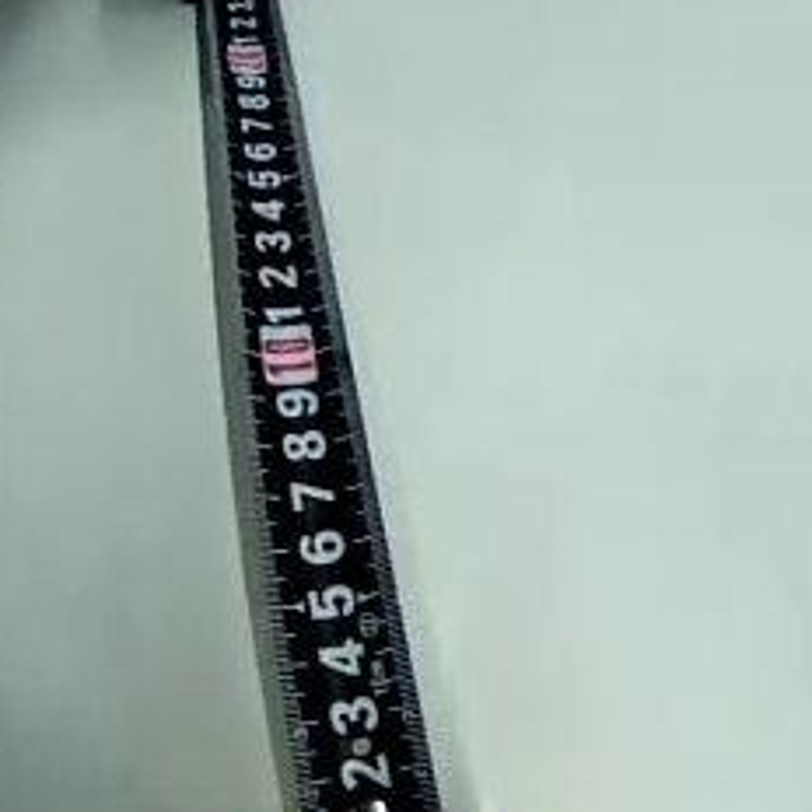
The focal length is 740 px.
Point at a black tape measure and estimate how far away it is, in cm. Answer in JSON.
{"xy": [334, 645], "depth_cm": 12.9}
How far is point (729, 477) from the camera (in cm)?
14.5
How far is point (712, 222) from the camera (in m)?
0.165
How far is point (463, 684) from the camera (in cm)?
13.6
